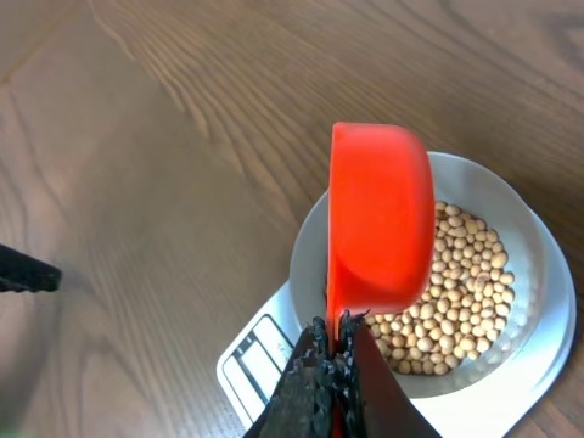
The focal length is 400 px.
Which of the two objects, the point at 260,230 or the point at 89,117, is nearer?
the point at 260,230

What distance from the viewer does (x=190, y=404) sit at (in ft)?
1.001

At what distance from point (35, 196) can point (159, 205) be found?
226mm

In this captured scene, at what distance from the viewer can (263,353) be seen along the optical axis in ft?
0.889

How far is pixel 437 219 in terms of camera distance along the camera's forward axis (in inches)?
8.45

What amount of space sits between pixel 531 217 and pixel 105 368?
35.7cm

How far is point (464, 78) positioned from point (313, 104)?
0.132m

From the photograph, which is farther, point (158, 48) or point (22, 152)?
point (22, 152)

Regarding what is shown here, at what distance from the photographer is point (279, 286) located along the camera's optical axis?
0.307 m

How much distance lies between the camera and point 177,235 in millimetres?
380

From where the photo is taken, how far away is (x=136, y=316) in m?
0.365

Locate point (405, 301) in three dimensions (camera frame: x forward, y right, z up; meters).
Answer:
(0.105, 0.031, -0.022)

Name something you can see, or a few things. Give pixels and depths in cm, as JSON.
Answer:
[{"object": "bright red plastic scoop", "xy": [378, 219], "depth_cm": 10.4}]

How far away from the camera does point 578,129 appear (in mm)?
243

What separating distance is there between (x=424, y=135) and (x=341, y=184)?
8.44 inches

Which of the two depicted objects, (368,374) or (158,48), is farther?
(158,48)

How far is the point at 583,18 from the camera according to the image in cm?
27.0

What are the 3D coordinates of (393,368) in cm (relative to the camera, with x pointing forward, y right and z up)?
(20.2, 5.3, -7.7)
